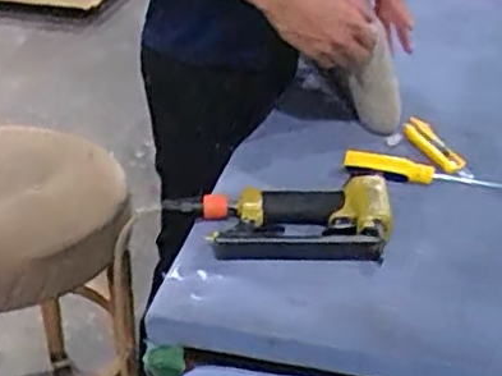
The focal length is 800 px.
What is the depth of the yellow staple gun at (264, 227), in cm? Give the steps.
Endpoints: (218, 232), (392, 231)
True span ≈ 19.2 cm
Apparent span = √((392 - 218)² + (232 - 231)²) = 174 px
Depth = focal length · true span / apparent span = 800 · 19.2 / 174 = 88.3 cm
